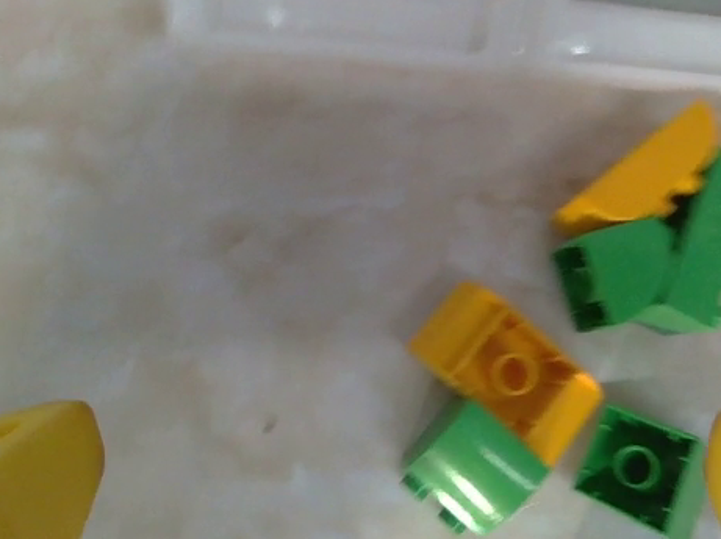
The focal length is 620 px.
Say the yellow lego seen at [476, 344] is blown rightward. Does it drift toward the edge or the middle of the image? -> The edge
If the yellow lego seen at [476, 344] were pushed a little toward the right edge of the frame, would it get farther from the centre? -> Yes
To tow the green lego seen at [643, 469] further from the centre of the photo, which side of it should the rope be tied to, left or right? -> Right
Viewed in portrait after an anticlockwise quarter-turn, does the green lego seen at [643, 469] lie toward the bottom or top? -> Top
